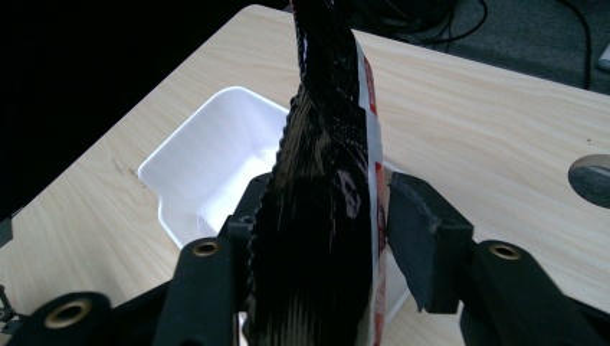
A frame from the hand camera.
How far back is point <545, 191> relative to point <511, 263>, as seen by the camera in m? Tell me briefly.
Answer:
My estimate is 0.189 meters.
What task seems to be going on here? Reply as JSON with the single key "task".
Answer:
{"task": "moving a shiny black package into or out of a white container"}
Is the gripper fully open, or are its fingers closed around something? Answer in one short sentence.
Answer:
Its fingers are closed around something.
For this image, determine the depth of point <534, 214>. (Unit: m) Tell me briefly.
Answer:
Maybe 0.245 meters.
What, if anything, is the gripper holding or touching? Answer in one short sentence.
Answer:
It is holding a shiny black package with a serrated edge and a white and red side.
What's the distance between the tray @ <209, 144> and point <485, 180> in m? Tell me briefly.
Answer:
My estimate is 0.258 meters.
